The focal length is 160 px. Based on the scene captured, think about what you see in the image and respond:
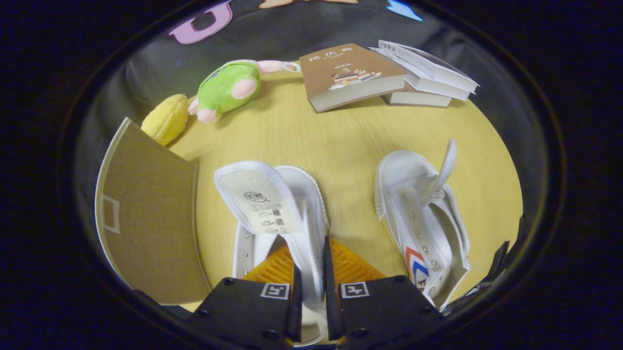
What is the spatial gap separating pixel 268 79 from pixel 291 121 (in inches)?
8.25

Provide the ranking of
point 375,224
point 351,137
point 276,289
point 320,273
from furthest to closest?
point 351,137
point 375,224
point 320,273
point 276,289

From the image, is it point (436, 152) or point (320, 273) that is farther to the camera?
point (436, 152)

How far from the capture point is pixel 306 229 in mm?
107

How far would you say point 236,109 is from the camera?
0.276m

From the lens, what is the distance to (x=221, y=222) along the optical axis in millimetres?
193

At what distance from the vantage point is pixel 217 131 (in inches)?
10.24

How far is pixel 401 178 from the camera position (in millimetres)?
135

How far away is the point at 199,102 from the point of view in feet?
0.678

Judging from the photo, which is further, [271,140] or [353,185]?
[271,140]

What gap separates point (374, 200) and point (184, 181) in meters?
0.282

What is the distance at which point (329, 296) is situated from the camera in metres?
0.061

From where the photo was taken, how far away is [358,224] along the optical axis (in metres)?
0.176

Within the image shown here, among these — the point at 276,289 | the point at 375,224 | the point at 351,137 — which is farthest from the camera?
the point at 351,137

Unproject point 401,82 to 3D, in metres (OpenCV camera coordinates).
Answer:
(0.139, -0.183, 0.179)

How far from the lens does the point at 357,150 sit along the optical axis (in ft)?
0.690

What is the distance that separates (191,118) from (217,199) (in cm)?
31.4

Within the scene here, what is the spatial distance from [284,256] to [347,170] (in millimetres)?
141

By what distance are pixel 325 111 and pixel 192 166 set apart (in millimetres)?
256

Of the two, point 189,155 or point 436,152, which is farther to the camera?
point 189,155

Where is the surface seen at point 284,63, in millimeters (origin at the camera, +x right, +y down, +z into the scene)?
(-68, -296, 250)

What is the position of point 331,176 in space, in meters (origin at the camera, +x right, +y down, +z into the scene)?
(0.020, -0.007, 0.201)

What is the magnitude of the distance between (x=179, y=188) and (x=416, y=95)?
0.440 m
